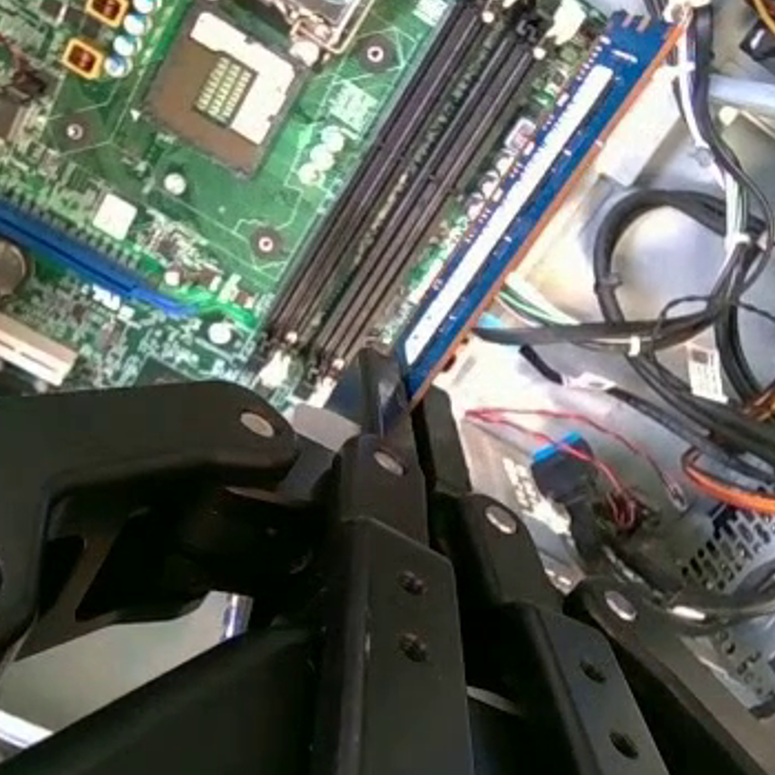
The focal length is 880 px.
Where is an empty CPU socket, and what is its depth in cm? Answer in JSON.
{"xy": [222, 87], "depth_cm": 29.6}
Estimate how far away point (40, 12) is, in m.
0.286
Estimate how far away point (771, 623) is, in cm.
33.3
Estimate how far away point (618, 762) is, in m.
0.078
